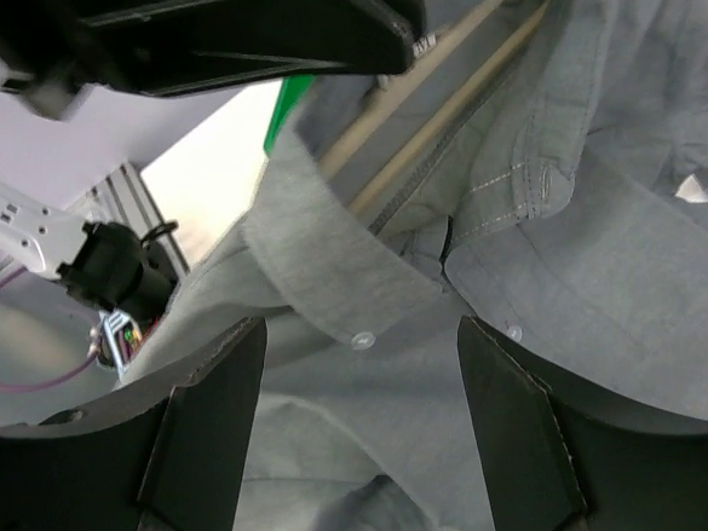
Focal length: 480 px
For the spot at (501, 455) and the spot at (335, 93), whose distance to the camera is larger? The spot at (335, 93)
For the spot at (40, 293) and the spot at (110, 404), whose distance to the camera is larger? The spot at (40, 293)
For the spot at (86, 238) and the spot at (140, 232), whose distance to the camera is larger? The spot at (140, 232)
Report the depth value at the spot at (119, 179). Approx. 77.2 cm
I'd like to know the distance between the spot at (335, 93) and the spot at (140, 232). Approx. 62.0 cm
